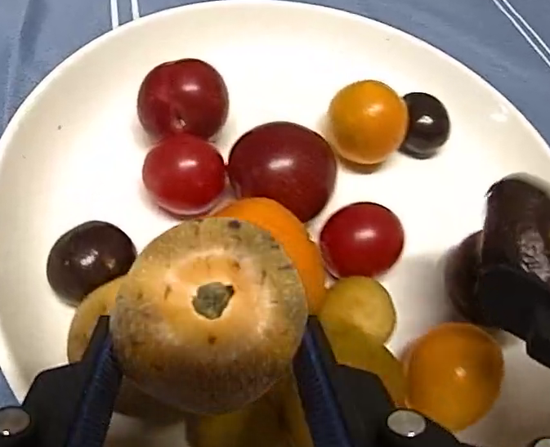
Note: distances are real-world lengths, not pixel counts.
<question>How much distance lies between the spot at pixel x=221, y=193 and the spot at pixel x=91, y=438, point to point?</question>
<answer>4.7 inches</answer>
<question>How far away does the spot at pixel x=243, y=359 sit from the point where this was shot?</question>
<answer>4.1 inches</answer>
<question>What's the depth to the spot at pixel x=421, y=276?</question>
<answer>8.1 inches</answer>
<question>In this picture, how far from the camera is the spot at pixel x=188, y=265?</question>
<answer>4.2 inches</answer>
<question>Can you measure the spot at pixel x=8, y=18 to the spot at pixel x=363, y=213?</question>
<answer>9.1 inches</answer>
<question>At what distance from the camera does the spot at pixel x=91, y=438 appear?</question>
<answer>3.2 inches</answer>
<question>Which is closer to where the photo was taken from, the spot at pixel x=8, y=18 or the spot at pixel x=221, y=193?</question>
<answer>The spot at pixel x=221, y=193</answer>
